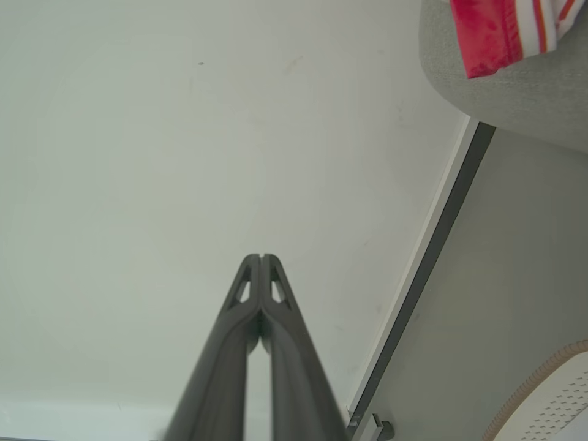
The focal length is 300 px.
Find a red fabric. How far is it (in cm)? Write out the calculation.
Pixel: (484, 17)
Endpoints: (458, 39), (518, 29)
Apparent size = √((518 - 458)² + (39 - 29)²) = 61 px
Physical size ≈ 3.7 cm
Depth = focal length × physical size / apparent size = 300 × 3.7 / 61 = 18.2 cm
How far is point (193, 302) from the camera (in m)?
0.781
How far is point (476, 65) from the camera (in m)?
0.184
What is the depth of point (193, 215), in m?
0.659
